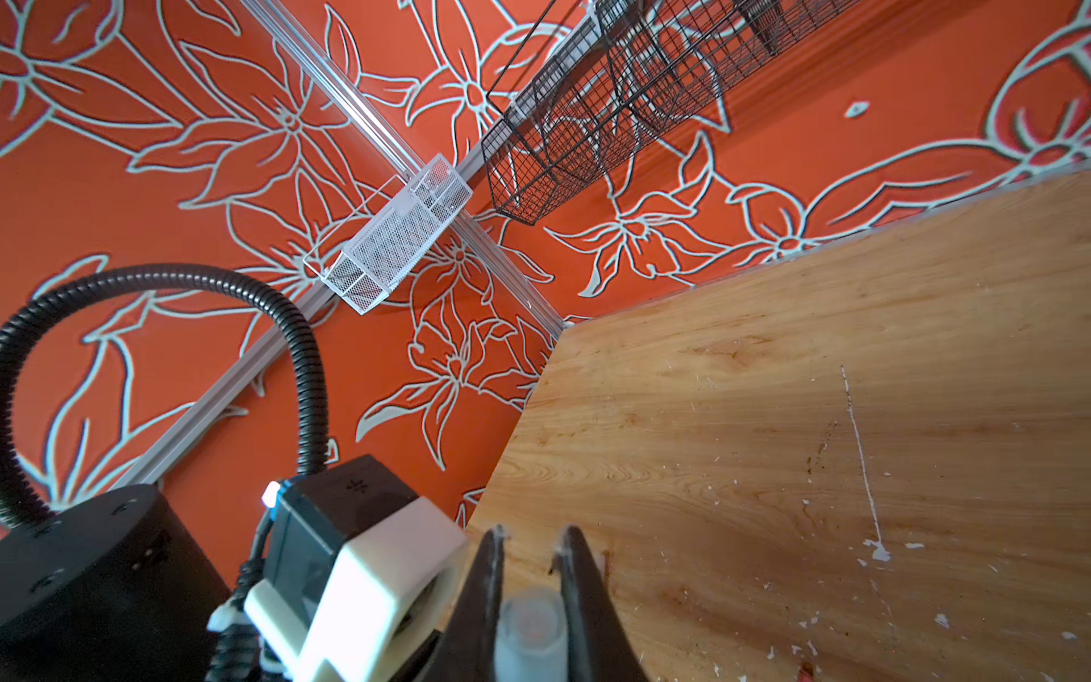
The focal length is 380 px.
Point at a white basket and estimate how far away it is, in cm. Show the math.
Pixel: (388, 247)
Edges: (340, 295), (461, 178)
Apparent size = √((461 - 340)² + (295 - 178)²) = 168 px
Physical size ≈ 28.2 cm
Depth = focal length · physical size / apparent size = 380 · 28.2 / 168 = 63.8 cm
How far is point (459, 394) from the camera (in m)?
0.76
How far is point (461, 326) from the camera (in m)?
0.79
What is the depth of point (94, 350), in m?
0.47
